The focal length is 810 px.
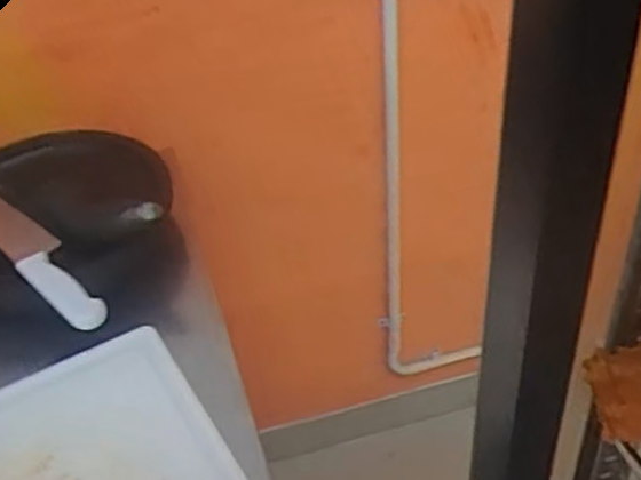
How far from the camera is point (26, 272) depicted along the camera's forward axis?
869 millimetres

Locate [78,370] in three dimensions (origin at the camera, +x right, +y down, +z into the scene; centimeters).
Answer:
(-24.9, 13.5, 82.9)

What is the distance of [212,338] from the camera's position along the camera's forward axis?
966mm

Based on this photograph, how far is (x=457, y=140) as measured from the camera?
1400 mm

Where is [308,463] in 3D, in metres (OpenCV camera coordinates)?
(-0.027, 0.509, 1.849)

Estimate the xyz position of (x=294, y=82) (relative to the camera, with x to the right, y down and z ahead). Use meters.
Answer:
(-0.041, -0.249, 1.287)

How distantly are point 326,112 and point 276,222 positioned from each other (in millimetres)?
233

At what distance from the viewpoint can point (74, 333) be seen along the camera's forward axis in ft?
2.657

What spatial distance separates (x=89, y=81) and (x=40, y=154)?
0.474 feet

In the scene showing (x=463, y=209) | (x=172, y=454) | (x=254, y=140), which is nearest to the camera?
(x=172, y=454)

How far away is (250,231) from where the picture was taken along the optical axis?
1464mm

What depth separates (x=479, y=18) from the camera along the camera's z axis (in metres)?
1.178

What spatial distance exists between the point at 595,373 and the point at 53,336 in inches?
24.49

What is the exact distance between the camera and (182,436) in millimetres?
758

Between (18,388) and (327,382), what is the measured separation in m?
0.960

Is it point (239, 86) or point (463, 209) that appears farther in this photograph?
point (463, 209)

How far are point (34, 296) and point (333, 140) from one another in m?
0.672

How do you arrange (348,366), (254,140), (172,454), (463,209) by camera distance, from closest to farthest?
(172,454) → (254,140) → (463,209) → (348,366)

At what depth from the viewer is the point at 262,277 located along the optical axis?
1537 millimetres

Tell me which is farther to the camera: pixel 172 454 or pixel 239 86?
pixel 239 86

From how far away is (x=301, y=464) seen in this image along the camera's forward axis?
1.861 m

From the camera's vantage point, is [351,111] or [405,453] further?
[405,453]

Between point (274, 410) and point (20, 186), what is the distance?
875mm
